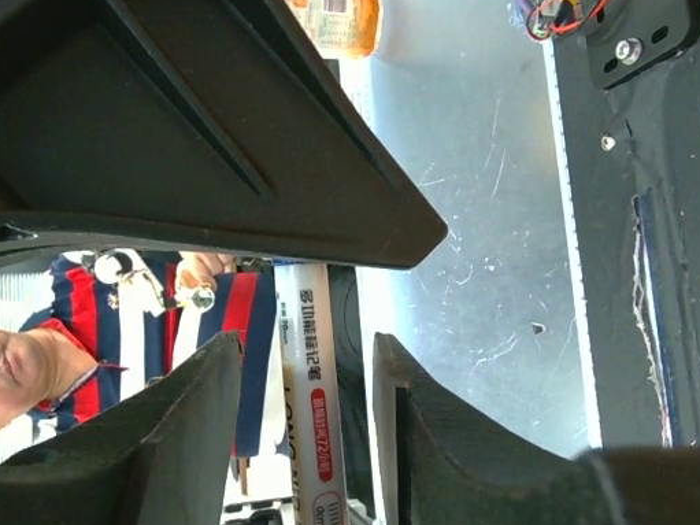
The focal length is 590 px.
- When you look at this picture and think about how far things are from the camera, which would you say is nearer, the spot at pixel <410, 396> or the spot at pixel <606, 176>?
- the spot at pixel <410, 396>
- How far is the spot at pixel <74, 178> from me, looking through this camera? No need to be exact.
- about 0.10 m
- How far into the scene is the spot at pixel <255, 73>, counting from the camera? No need to be exact.
- about 0.11 m
- Determine whether the spot at pixel <678, 48> is positioned at a distance of less than 0.4 m from the camera. (Y/N)
- Y
- Give me the range from the camera to the spot at pixel <311, 13>. No need to be exact.
- about 0.65 m
